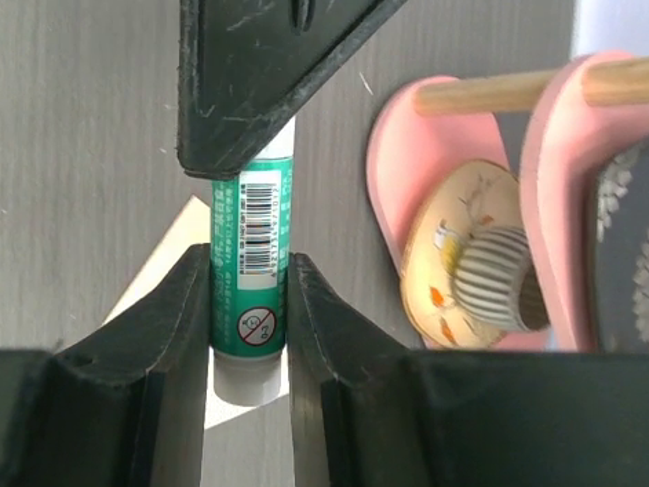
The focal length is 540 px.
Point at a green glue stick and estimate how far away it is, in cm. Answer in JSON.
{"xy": [251, 204], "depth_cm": 11.8}
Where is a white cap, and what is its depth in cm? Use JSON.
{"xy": [245, 381], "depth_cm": 13.2}
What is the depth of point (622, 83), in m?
0.353
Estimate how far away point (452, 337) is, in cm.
54.6
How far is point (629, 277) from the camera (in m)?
0.401
